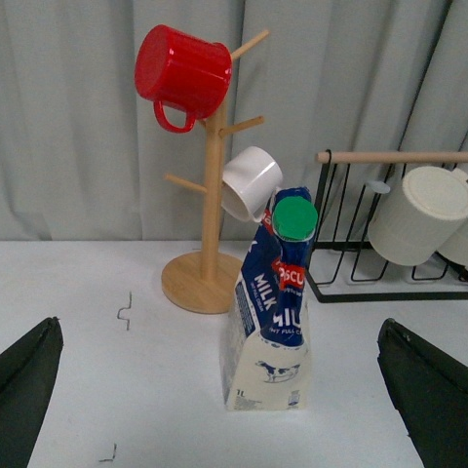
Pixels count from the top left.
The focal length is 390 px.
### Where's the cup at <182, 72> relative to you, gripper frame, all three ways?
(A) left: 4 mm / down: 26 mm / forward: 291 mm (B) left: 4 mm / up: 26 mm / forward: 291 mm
(B) left: 4 mm / up: 26 mm / forward: 291 mm

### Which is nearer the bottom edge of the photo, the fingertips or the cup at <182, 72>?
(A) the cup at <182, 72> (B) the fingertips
(B) the fingertips

